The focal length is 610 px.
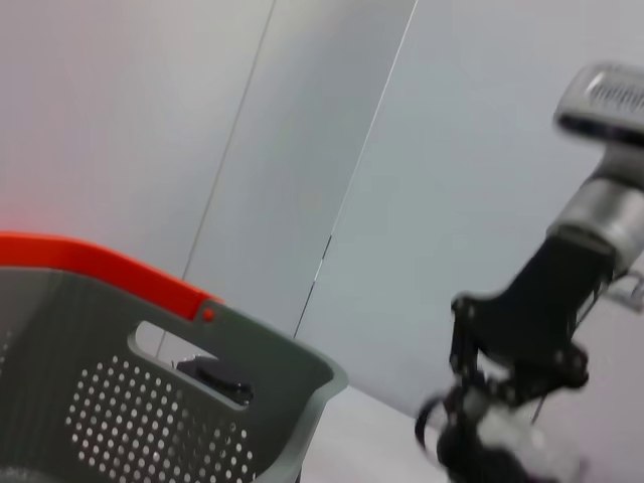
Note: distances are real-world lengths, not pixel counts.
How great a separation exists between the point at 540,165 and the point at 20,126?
68.0 cm

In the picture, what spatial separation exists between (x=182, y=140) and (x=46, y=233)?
0.524 feet

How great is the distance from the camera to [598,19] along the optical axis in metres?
0.825

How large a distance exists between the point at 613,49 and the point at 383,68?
311 mm

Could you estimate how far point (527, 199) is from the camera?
87.1cm

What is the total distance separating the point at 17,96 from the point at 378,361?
2.260 feet

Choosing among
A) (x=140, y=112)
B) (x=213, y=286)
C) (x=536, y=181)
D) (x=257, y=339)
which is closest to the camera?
(x=257, y=339)

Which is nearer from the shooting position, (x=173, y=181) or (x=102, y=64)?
(x=102, y=64)

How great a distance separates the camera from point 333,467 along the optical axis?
2.268 ft

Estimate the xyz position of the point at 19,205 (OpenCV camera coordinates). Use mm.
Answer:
(-211, -28, 442)

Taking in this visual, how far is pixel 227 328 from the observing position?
443mm

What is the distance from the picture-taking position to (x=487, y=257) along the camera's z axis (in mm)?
895

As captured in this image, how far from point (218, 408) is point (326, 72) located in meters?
0.480

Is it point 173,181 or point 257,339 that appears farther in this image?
point 173,181

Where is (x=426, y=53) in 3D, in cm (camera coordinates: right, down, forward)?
(16.2, -28.0, 89.9)

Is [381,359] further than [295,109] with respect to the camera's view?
Yes

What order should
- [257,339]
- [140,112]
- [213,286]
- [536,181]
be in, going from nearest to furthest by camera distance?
[257,339] → [140,112] → [213,286] → [536,181]

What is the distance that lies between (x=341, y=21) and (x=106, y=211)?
0.400 meters

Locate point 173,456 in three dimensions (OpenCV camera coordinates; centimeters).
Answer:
(-10.3, 15.4, 45.1)

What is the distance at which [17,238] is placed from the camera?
43.0 centimetres

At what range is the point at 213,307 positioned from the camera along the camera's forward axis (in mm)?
449

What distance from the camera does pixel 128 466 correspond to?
0.464 metres

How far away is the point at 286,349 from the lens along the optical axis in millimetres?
421
